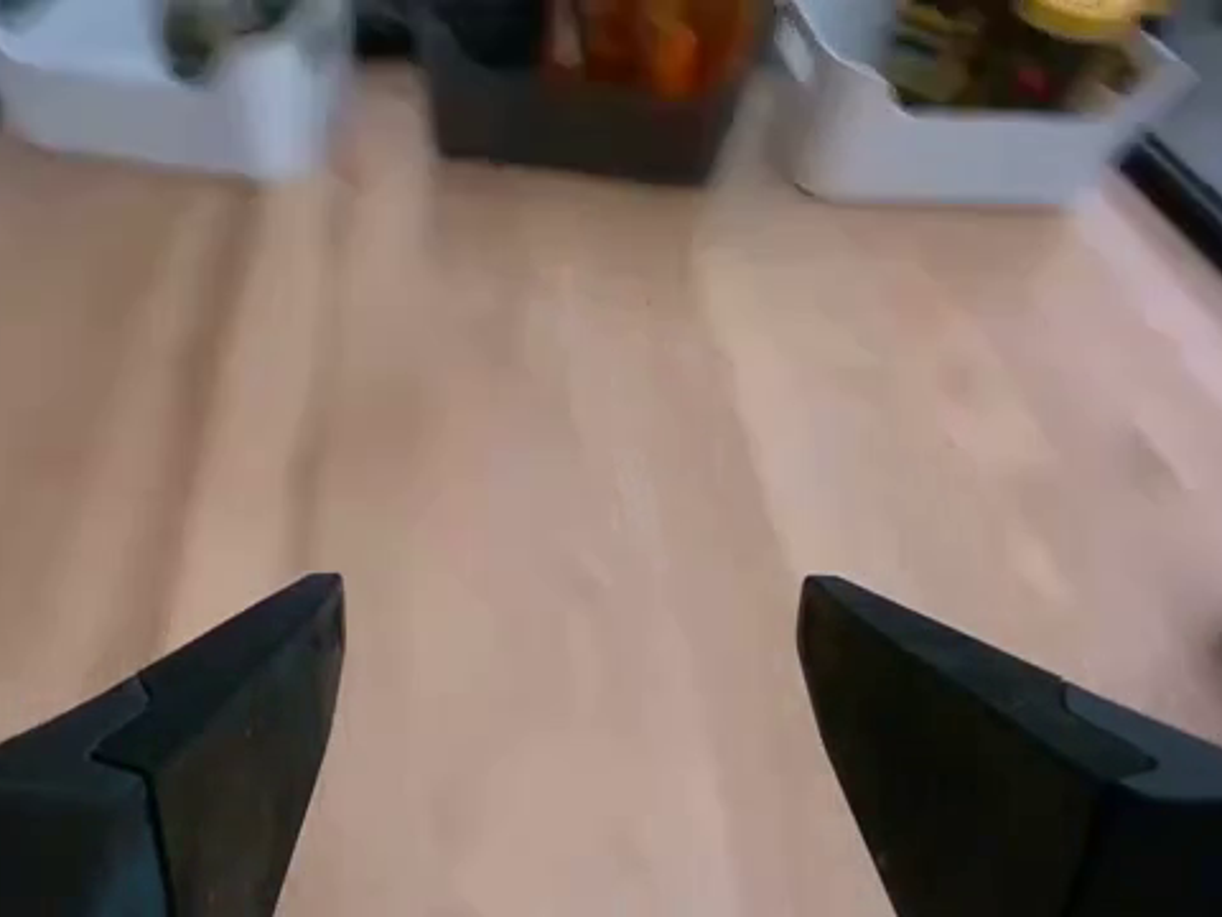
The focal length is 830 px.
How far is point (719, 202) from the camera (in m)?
0.48
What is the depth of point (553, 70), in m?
0.49
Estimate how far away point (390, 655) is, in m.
0.29
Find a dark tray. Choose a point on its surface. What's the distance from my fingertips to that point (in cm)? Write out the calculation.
Where the fingertips would meet: at (573, 603), depth ≈ 10.9 cm
Dark tray: at (520, 118), depth ≈ 47.1 cm
Forward = object depth - fingertip depth = 47.1 - 10.9 = 36.2 cm
Right of the fingertips ≈ 0.5 cm
Down from the fingertips ≈ -21.5 cm
Total distance = sqrt(forward^2 + right^2 + down^2) = sqrt(36.2^2 + 0.5^2 + (-21.5)^2) = 42.1 cm
